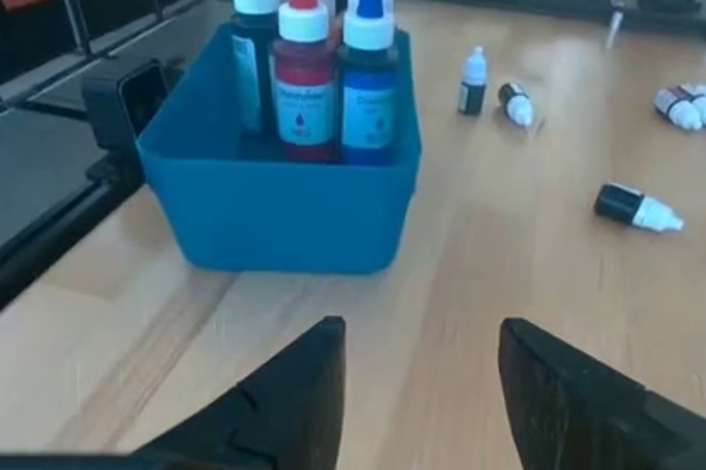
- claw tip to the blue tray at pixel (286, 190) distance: 146 mm.
